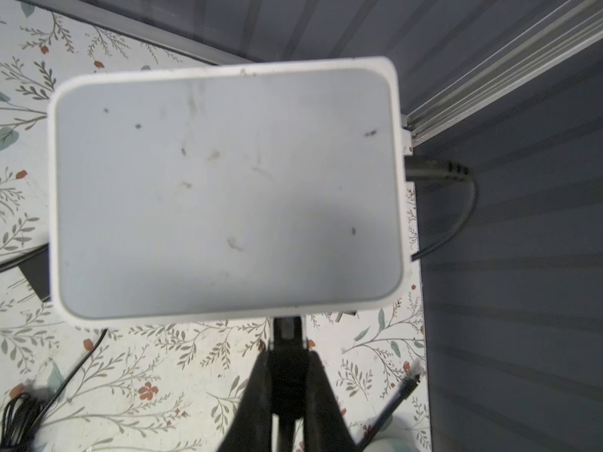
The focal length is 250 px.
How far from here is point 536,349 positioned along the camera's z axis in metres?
0.29

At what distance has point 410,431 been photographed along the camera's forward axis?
331 millimetres

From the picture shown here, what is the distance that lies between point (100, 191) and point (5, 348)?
0.23 metres

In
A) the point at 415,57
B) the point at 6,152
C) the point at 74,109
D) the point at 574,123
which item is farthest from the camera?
the point at 415,57

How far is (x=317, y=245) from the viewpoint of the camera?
0.08 meters

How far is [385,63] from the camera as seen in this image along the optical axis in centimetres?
8.2

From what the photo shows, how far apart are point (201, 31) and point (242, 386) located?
1.266ft

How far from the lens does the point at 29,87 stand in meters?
0.22

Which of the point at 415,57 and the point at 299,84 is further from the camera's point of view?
the point at 415,57

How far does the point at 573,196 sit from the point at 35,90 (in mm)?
538

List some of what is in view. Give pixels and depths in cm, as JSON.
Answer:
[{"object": "white switch", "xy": [223, 187], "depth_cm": 7.9}]

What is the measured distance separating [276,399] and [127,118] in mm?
92

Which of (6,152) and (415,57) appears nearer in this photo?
(6,152)

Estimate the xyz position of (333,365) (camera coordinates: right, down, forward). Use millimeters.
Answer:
(37, 153, 302)

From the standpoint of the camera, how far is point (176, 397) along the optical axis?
23.2 cm

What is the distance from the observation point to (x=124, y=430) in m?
0.21

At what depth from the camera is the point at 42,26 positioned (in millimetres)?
231

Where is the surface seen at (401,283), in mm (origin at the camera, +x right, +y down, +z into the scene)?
(29, 16, 76)
